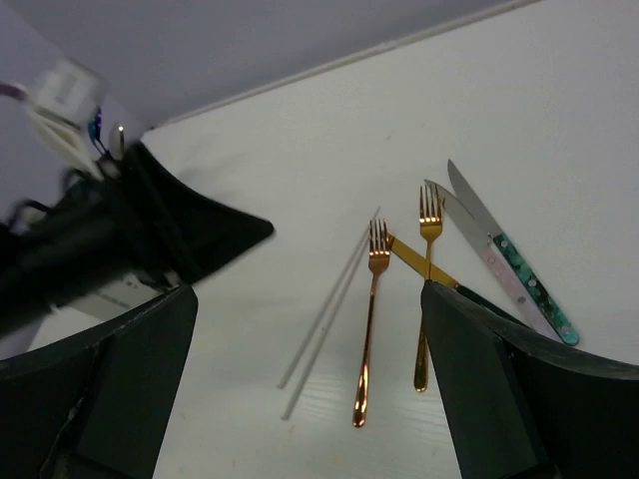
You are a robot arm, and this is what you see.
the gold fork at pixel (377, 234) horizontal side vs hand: right
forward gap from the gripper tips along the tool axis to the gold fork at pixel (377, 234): 0.213 m
